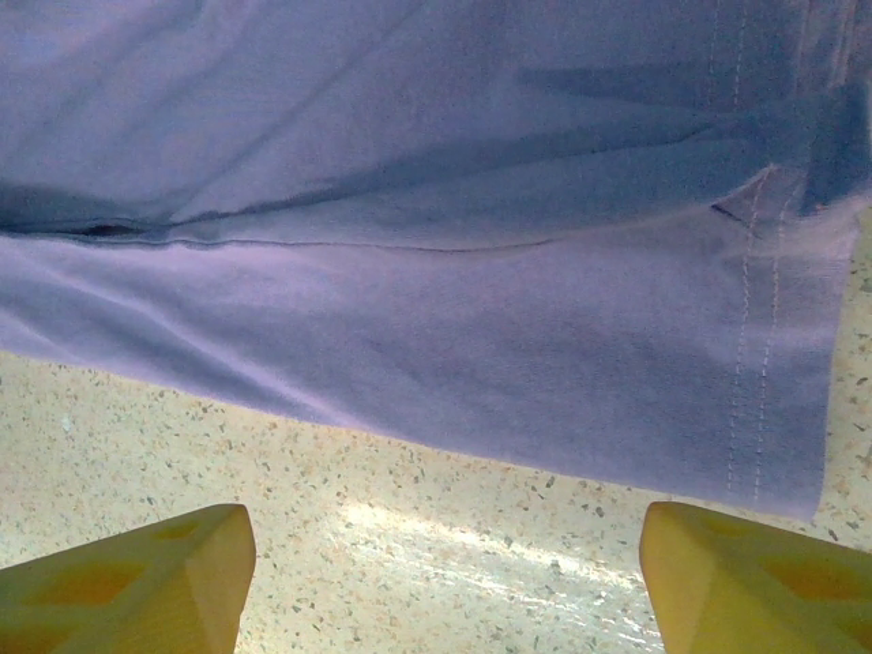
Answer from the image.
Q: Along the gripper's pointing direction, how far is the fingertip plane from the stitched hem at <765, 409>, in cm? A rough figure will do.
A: It's 6 cm.
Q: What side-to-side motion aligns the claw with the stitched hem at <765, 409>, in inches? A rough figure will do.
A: Something like 4 in right.
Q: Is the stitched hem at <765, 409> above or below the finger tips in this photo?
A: In the photo, the stitched hem at <765, 409> is above the finger tips.
